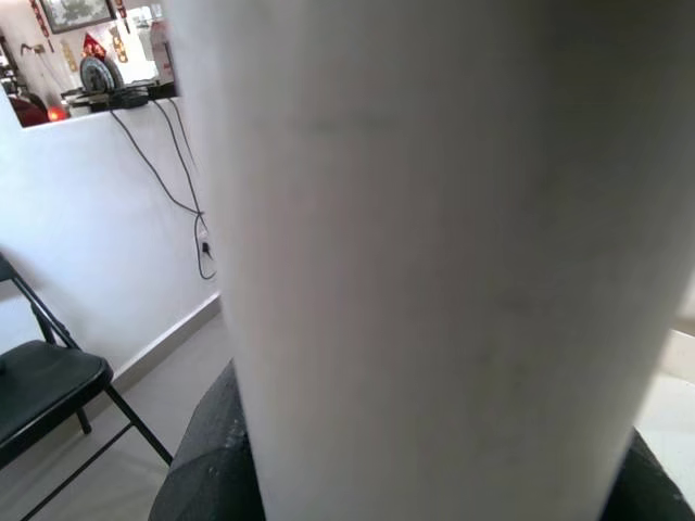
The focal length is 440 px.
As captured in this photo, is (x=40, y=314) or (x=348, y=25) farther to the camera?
(x=40, y=314)

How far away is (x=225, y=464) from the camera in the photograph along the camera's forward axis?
0.213ft

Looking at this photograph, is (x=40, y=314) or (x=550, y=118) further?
(x=40, y=314)

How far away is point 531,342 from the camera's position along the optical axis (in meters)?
0.06

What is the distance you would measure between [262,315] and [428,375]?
2.5cm

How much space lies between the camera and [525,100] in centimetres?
5.0

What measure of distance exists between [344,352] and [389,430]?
0.01 metres

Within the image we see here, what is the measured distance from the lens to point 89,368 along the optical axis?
944 millimetres

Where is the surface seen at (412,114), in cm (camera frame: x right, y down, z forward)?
(0.8, -1.7, 5.2)

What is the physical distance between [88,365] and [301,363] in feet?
3.53

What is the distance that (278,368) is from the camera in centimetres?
6.6

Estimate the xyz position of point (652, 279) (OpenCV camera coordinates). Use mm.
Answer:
(40, 3, 56)

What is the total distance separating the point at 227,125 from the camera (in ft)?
0.20

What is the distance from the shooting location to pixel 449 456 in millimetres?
62

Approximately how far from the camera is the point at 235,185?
2.45 inches

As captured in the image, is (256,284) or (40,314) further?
(40,314)
